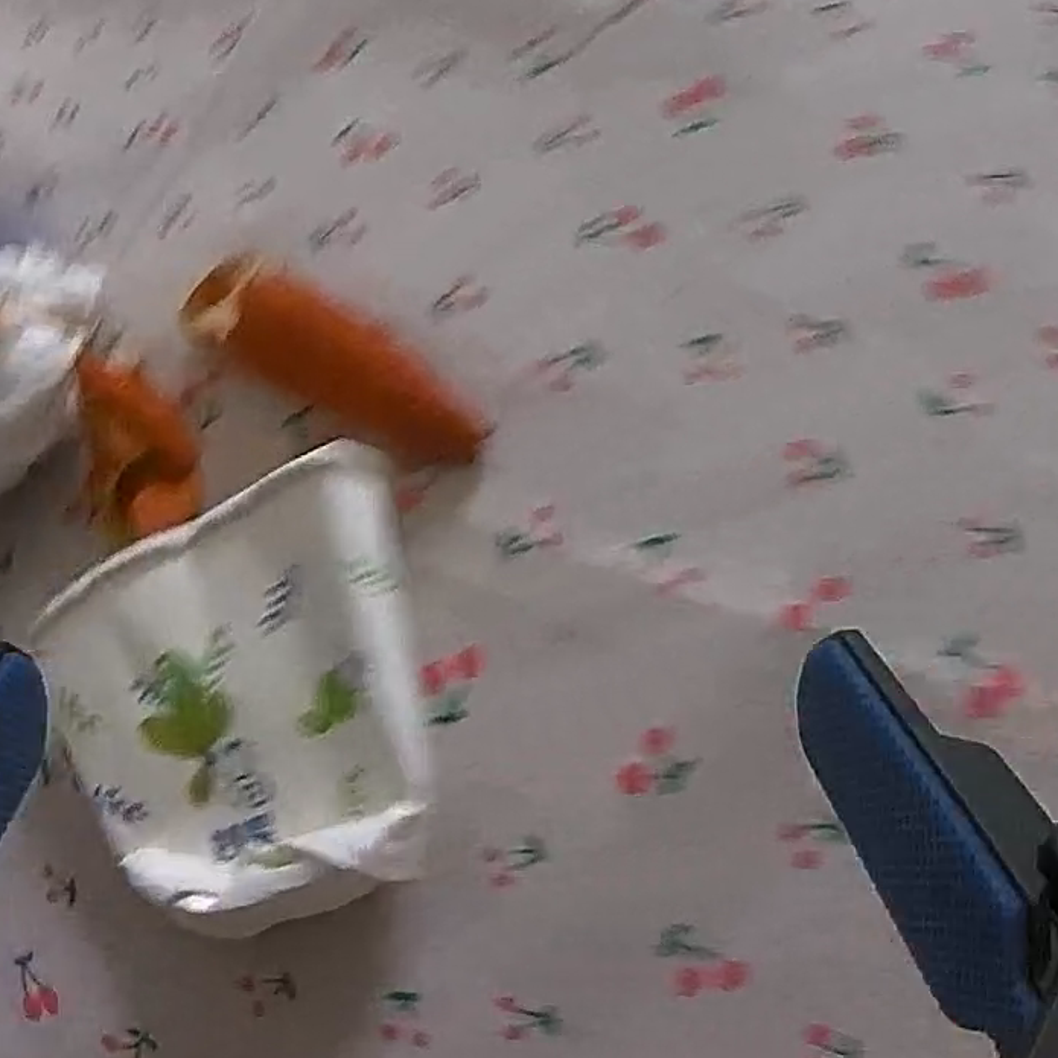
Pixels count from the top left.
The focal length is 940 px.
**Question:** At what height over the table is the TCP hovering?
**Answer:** The tips are 58 mm up.

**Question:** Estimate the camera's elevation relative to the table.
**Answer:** The camera is at 185 mm.

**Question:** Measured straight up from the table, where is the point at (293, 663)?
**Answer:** It's 28 mm up.

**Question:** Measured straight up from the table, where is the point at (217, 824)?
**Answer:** It's 24 mm up.

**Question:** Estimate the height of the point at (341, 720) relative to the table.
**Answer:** Its height is 25 mm.

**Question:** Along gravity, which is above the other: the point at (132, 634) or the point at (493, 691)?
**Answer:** The point at (132, 634) is higher.

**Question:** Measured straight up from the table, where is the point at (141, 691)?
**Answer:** Its height is 27 mm.

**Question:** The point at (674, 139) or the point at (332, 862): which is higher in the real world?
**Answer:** It's the point at (332, 862).

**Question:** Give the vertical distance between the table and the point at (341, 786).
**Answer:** It's 23 mm up.

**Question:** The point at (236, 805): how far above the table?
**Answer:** Its height is 24 mm.

